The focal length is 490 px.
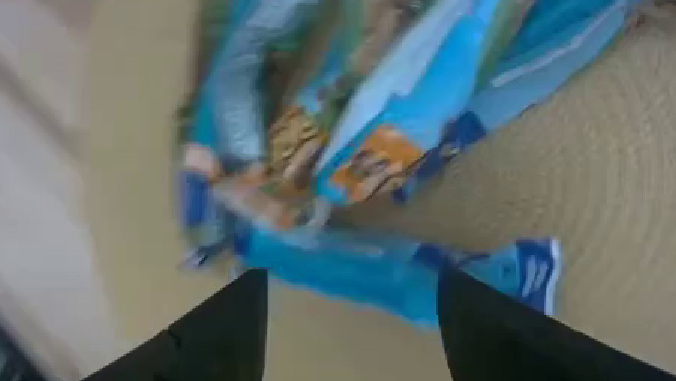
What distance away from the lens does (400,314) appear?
0.593 feet

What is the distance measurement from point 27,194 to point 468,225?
0.834 ft

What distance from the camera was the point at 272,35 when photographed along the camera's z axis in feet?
0.596

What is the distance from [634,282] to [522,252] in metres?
0.046

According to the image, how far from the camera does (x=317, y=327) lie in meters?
0.221

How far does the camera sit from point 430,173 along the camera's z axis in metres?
0.194

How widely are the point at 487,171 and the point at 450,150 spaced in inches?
0.67

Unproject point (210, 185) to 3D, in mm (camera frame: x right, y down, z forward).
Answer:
(-53, -2, 199)

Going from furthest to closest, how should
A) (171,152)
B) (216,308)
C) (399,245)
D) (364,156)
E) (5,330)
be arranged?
(5,330)
(171,152)
(399,245)
(364,156)
(216,308)

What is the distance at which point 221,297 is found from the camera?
86 mm

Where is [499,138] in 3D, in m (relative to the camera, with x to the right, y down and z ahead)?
(0.060, -0.019, 0.187)

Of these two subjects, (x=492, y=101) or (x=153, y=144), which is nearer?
(x=492, y=101)

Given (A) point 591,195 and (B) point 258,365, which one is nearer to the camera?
(B) point 258,365

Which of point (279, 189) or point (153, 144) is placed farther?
point (153, 144)

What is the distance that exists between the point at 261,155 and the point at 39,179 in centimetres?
17.3

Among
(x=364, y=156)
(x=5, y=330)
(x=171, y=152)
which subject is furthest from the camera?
(x=5, y=330)

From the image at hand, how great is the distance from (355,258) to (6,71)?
0.241m

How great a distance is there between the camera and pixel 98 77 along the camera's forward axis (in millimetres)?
250

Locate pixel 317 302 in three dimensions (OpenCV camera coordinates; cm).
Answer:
(-1.0, 5.1, 22.0)

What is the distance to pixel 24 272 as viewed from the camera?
0.956 feet

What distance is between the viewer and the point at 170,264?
0.247m

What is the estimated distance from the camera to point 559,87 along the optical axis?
0.177 m

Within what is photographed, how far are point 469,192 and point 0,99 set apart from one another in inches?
10.80
